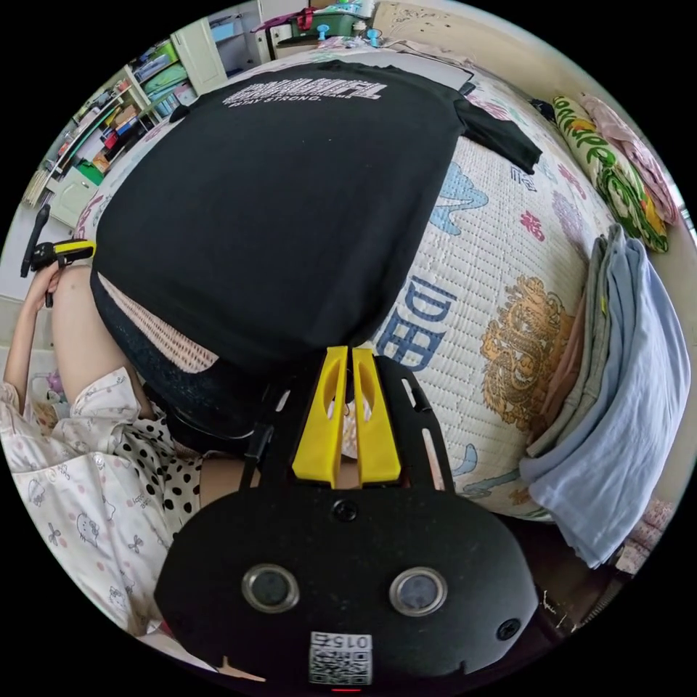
Could you tell me how far apart the black short sleeve shirt @ [276, 203] and point [339, 338] really are? No need to be exact. Tell me briefly. Best guess: 0.22 m.
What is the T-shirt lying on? It is spread out on a bed with a patterned, quilted cover.
At what distance from the camera does point [464, 380] appear? No need to be exact. Answer in a sentence. The depth is 0.28 m.
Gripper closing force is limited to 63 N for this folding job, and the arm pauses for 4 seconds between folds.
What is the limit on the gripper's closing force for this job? The gripper's closing force is limited to 63 N.
Estimate depth: the black short sleeve shirt @ [276, 203]. No need to be exact. Tell me briefly. 0.24 m, roughly.
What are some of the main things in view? A T-shirt, a pile of folded clothes, a bed, shelves and a person
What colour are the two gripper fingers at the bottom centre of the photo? Yellow
